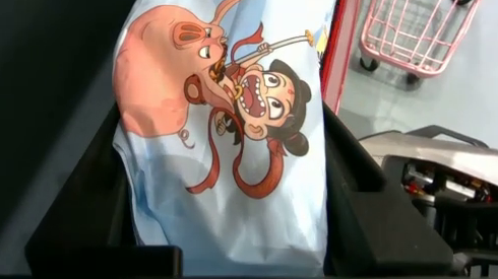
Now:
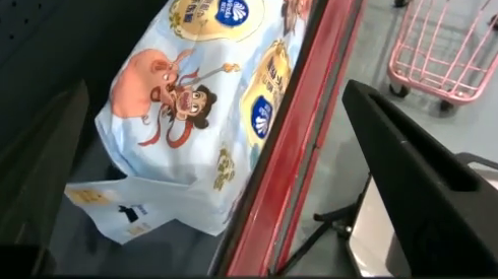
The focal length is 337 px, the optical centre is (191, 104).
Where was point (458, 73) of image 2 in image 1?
[425, 47]
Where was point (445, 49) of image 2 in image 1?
[411, 23]
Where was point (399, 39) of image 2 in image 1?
[371, 12]
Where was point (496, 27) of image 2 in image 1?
[458, 2]
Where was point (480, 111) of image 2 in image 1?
[443, 83]
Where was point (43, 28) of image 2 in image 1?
out of view
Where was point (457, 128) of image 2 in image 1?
[423, 101]
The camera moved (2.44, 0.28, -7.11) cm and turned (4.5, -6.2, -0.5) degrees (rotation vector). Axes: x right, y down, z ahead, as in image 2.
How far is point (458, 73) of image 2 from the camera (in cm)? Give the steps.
Same point in image 1: (425, 47)
Lens distortion: small
With the camera's turn undone = (425, 47) rotated by (-4.5, 6.2, 0.5) degrees = (481, 73)
Shift in x = 481 - 458 = 23 px
Pixels from centre = 481 - 191 = 290 px
Depth = (focal length * move right - pixels from centre * move ahead) / shift = (337 * 2.44 - 290 * (-7.11)) / 23 = (822.28 - (-2061.9)) / 23 = 2884.18 / 23 = 125.4 cm
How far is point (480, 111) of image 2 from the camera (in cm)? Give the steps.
Same point in image 1: (443, 83)
Lens distortion: small
With the camera's turn undone = (443, 83) rotated by (-4.5, 6.2, 0.5) degrees = (505, 111)
Shift in x = 505 - 480 = 25 px
Pixels from centre = 505 - 191 = 314 px
Depth = (focal length * move right - pixels from centre * move ahead) / shift = (337 * 2.44 - 314 * (-7.11)) / 25 = (822.28 - (-2232.54)) / 25 = 3054.82 / 25 = 122.2 cm
